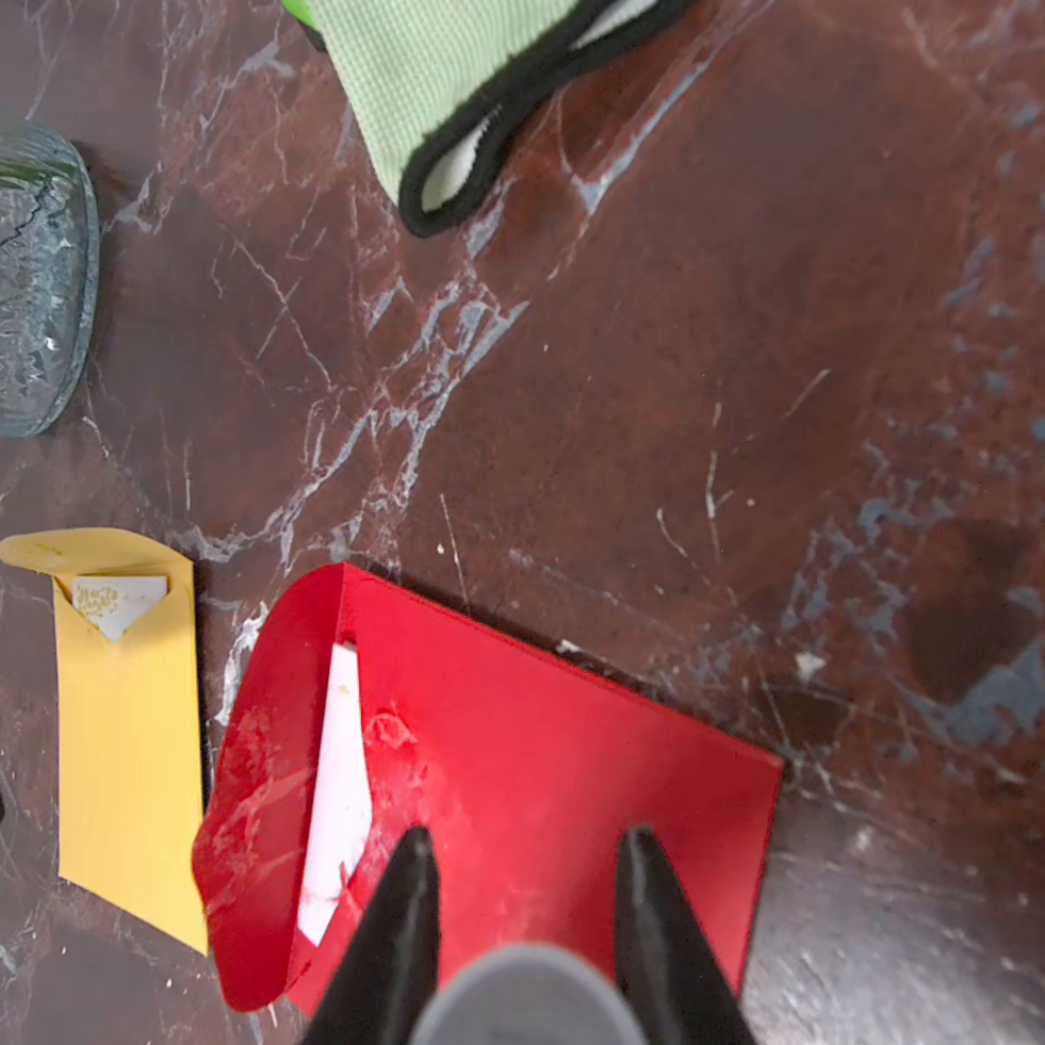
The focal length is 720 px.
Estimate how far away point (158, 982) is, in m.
0.24
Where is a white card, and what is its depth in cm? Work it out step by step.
Pixel: (340, 782)
Opposite edges: (326, 932), (358, 683)
Size in pixels = √((358 − 326)² + (932 − 683)²) = 251 px
Physical size ≈ 6.2 cm
Distance from the camera = focal length × physical size / size in pixels = 720 × 6.2 / 251 = 17.8 cm
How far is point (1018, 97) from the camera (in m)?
0.10
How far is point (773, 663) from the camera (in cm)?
12.0
